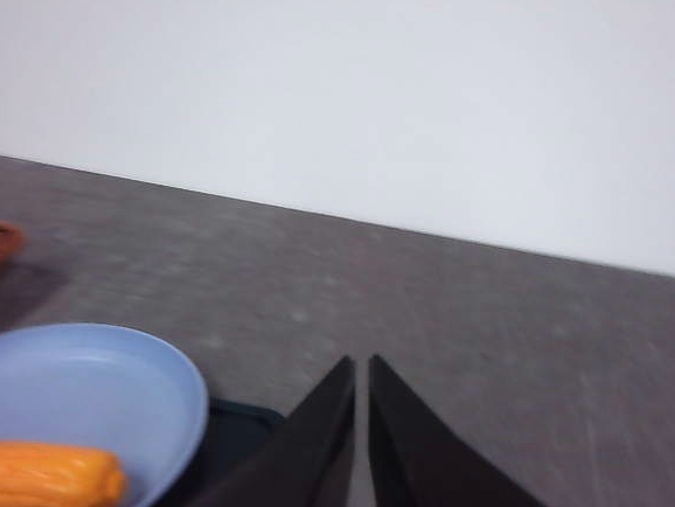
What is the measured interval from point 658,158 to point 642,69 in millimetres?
115

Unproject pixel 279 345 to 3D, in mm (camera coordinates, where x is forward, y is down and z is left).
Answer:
(483, 83, 52)

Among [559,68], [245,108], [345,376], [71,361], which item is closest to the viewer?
[345,376]

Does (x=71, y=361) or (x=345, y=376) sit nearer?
(x=345, y=376)

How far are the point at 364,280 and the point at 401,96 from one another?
0.247 metres

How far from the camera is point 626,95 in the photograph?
62.8cm

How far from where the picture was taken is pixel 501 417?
43.1cm

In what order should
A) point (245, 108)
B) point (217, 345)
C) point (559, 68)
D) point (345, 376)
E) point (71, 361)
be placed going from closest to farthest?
1. point (345, 376)
2. point (71, 361)
3. point (217, 345)
4. point (559, 68)
5. point (245, 108)

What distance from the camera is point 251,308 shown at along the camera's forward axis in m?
0.528

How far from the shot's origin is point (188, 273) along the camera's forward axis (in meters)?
0.574

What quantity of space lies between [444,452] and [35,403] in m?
0.383

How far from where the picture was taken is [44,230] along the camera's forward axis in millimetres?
623

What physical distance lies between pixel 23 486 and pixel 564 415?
38.9 cm

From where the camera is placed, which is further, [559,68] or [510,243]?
[510,243]

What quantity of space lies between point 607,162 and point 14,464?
26.84 inches

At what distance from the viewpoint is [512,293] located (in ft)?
2.054

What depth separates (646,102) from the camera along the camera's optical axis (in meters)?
0.627

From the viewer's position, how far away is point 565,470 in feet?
1.273

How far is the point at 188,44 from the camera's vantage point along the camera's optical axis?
2.253 feet

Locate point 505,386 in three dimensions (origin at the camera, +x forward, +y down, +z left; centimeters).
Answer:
(46.8, 11.8, -15.0)

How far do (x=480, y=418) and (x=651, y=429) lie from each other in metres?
0.150

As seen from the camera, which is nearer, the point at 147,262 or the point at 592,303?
the point at 147,262

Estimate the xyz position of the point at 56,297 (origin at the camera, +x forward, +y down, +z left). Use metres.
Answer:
(0.507, 0.041, 0.262)
